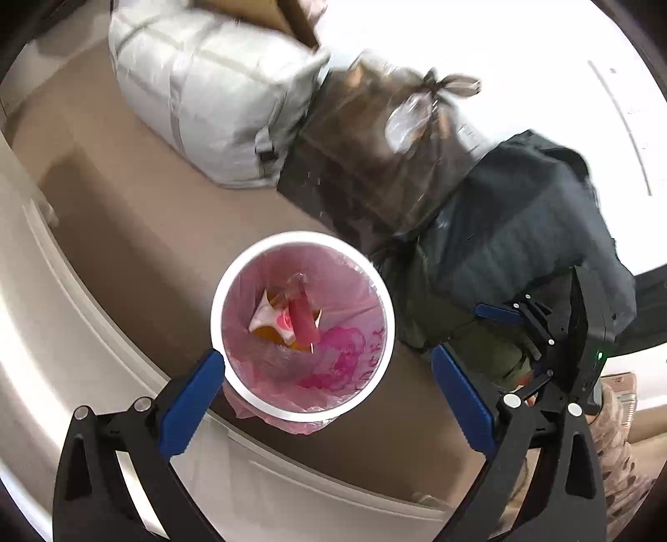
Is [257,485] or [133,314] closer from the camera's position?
[257,485]

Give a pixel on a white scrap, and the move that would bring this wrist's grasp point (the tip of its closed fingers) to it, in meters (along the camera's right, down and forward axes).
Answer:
[263,317], offset (-0.132, 0.042, 0.367)

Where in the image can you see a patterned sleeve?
(616, 459)

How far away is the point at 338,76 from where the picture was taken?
1.216ft

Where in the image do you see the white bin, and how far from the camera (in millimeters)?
(301, 239), 356 millimeters

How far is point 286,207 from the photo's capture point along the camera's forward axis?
676 millimetres

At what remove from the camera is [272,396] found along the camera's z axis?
0.302 m

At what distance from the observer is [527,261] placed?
0.332 metres

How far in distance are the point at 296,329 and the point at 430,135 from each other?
1.543 feet

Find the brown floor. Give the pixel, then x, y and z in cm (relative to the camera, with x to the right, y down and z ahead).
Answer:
[124, 216], at (-52.9, -16.3, 48.9)

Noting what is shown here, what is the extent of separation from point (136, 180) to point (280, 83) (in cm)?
52.1

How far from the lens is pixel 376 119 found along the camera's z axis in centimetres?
38.1

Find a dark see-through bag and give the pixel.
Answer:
[375,166]

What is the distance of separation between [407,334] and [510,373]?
0.298m

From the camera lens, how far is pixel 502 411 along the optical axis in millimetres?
61

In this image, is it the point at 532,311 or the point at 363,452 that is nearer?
the point at 532,311

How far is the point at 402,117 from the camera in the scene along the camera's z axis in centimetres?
36.6

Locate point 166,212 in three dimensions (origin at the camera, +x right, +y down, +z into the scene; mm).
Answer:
(-415, -169, 539)

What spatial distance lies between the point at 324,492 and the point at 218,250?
566 millimetres

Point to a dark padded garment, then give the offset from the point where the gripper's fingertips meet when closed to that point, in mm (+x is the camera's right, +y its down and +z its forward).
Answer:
[534,234], offset (315, -104, 166)

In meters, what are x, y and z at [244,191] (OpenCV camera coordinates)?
(-0.229, -0.236, 0.637)

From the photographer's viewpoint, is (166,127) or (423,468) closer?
(166,127)

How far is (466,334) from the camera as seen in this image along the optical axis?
495 millimetres
